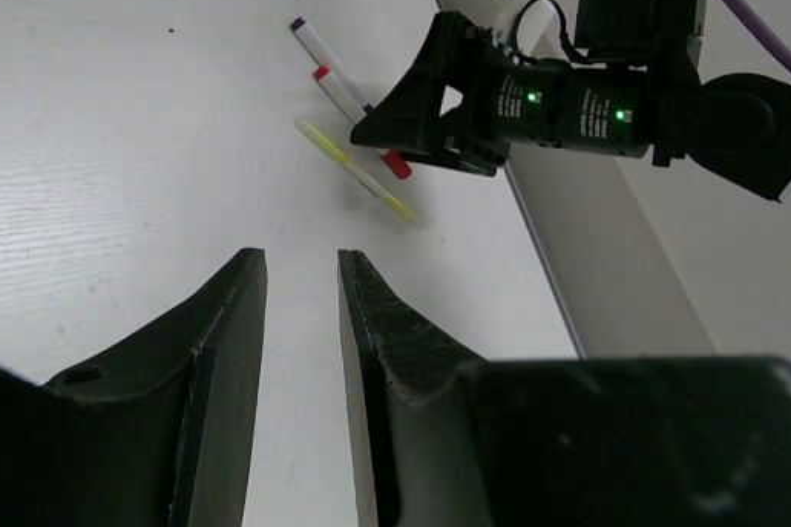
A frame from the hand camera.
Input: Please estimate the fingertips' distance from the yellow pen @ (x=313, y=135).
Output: Looks like 31.5cm.
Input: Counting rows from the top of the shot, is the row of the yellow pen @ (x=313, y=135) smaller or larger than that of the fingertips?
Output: The row number is smaller for the yellow pen @ (x=313, y=135).
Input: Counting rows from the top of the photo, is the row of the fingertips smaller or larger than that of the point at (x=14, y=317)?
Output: The row number is smaller for the fingertips.
